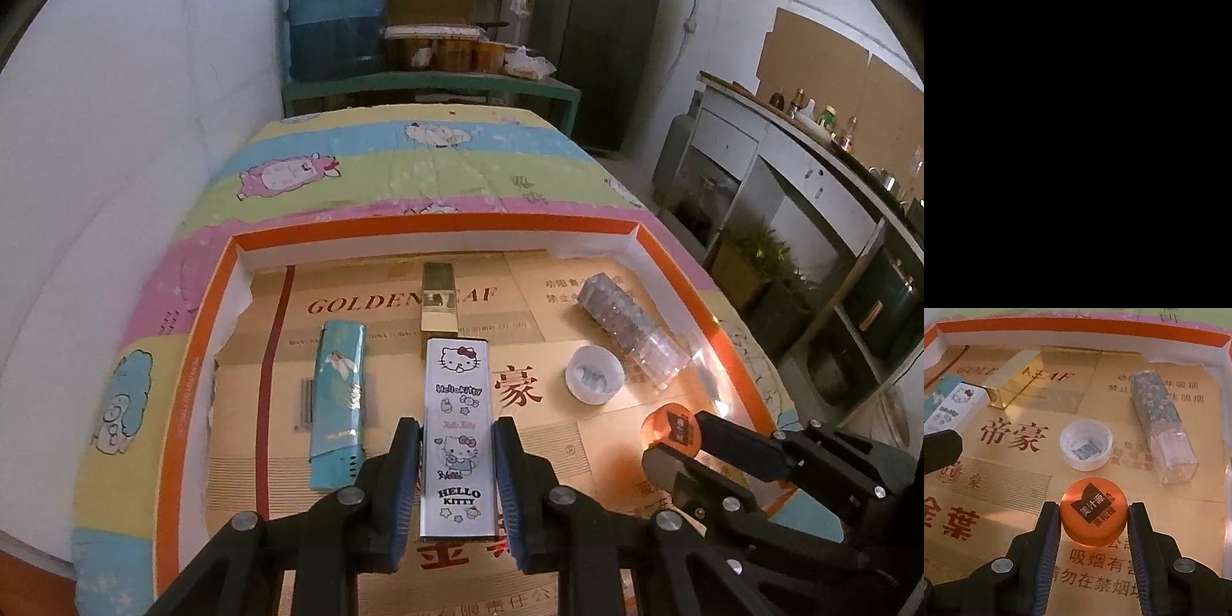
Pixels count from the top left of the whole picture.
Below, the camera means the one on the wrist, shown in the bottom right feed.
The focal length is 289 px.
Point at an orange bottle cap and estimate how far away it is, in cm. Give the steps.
Position in the image: (1095, 513)
Endpoints: (1092, 478), (1097, 547)
Size in the image = √((1097 − 1092)² + (547 − 478)²) = 69 px
True size ≈ 3.0 cm
Distance = focal length × true size / size in the image = 289 × 3.0 / 69 = 12.6 cm
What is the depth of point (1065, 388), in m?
0.216
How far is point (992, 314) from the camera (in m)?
0.334
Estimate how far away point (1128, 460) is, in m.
0.170
